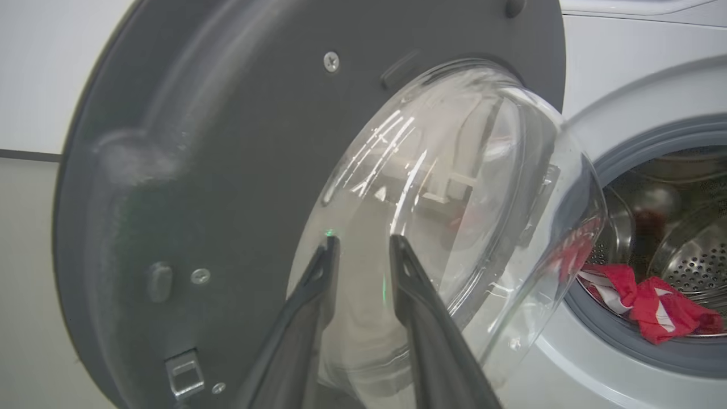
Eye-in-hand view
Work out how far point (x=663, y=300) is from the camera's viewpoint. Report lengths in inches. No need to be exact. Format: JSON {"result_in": 15}
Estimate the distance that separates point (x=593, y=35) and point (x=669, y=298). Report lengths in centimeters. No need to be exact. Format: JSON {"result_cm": 39}
